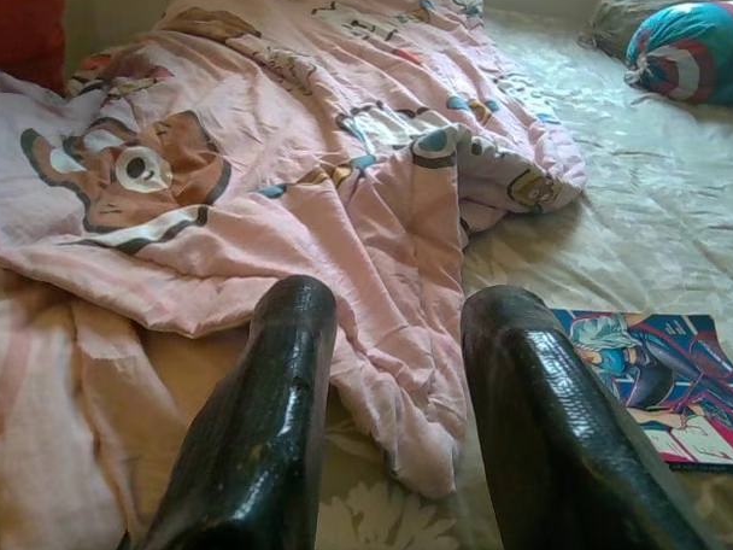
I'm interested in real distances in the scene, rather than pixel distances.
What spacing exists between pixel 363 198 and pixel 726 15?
1011 millimetres

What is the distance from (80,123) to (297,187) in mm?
274

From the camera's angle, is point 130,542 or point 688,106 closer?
point 130,542

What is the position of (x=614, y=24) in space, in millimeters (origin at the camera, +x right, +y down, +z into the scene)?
(635, -641, 1244)

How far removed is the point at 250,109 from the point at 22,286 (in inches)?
15.39

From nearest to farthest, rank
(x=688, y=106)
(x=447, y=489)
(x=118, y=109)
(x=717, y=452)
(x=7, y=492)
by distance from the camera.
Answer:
(x=7, y=492), (x=447, y=489), (x=717, y=452), (x=118, y=109), (x=688, y=106)

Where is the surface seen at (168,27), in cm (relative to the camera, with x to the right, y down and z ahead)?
(-34.5, -43.2, 84.3)

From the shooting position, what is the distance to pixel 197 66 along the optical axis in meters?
0.682

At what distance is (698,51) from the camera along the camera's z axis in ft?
3.210

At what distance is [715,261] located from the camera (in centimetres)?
59.4

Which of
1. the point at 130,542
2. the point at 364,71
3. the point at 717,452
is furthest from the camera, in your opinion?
the point at 364,71

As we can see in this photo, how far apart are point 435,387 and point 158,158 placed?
0.361 meters

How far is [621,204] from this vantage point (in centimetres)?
66.0

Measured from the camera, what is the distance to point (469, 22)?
1160mm

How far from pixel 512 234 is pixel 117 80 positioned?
0.552 metres

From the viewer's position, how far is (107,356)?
0.878ft

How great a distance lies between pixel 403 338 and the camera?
0.343 m

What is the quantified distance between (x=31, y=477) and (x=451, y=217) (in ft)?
1.110

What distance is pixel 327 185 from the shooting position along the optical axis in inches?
17.53

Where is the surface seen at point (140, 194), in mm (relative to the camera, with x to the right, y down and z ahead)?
(-208, -74, 445)

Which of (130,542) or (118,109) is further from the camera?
(118,109)

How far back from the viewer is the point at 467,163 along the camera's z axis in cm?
46.1

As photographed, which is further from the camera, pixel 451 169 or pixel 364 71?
pixel 364 71
